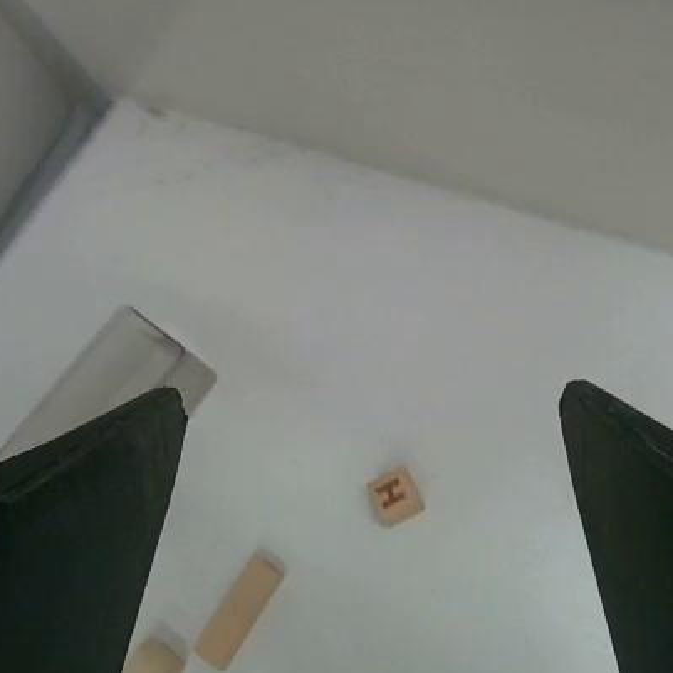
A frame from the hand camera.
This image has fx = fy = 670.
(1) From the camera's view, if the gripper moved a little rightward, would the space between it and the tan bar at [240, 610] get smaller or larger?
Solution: Larger
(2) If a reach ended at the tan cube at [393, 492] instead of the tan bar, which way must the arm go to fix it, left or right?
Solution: Left
